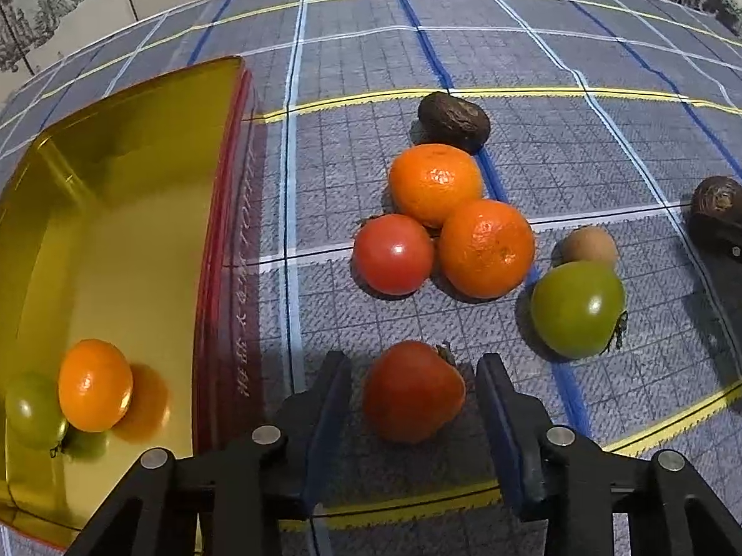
(1) Looking at the red tomato seen at (394, 249), how wide is it?
[1] 2.5 inches [2] 11.6 inches [3] 5.4 inches [4] 1.2 inches
Solution: [4] 1.2 inches
(2) Which is closer: the gold tin tray, the green fruit seen at (578, 302)?
[1] the gold tin tray [2] the green fruit
Solution: [2] the green fruit
(3) please estimate depth for the partly hidden orange seen at (432, 178)
[1] 5.9 inches [2] 2.8 inches
Solution: [1] 5.9 inches
(4) Judging from the image, how far is the red tomato seen at (394, 249) from the green fruit seen at (578, 302)?
[1] 2.7 inches [2] 1.5 inches
Solution: [1] 2.7 inches
